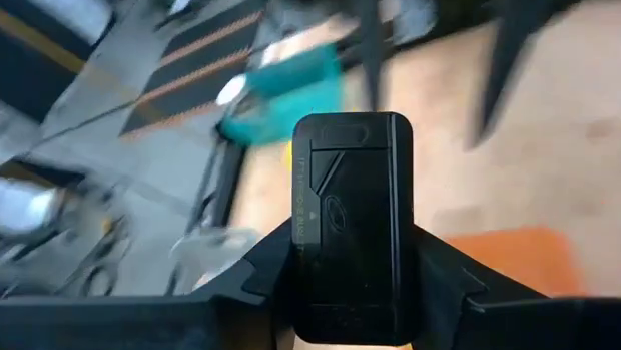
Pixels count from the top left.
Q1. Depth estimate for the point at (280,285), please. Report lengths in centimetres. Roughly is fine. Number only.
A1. 7

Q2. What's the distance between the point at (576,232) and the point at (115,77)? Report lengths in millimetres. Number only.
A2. 4710

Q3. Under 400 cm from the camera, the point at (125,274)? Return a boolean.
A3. True

